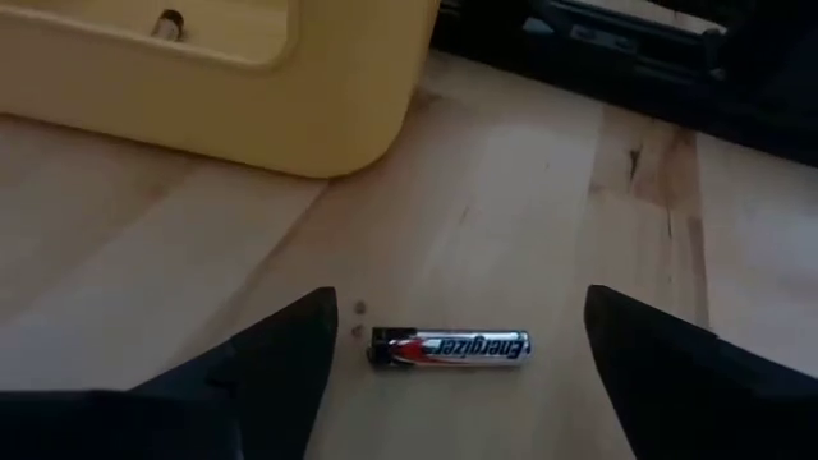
> lateral delta fingertips to the yellow tray at (256, 88)
(in centimeters) Answer in a sentence.
In the left-right direction, the yellow tray at (256, 88) is displaced from the claw by 6 centimetres to the left.
> Tell me how much farther the gripper must advance to line up with the yellow tray at (256, 88). (in centimeters) Answer in a sentence.
In the gripper's forward direction, the gap from the tips to the yellow tray at (256, 88) measures 3 centimetres.
> Up or down relative to the camera picture to get the arm pointing at the yellow tray at (256, 88)? Answer in a sentence.
For pointing at the yellow tray at (256, 88), the required shift in the wrist image is up.
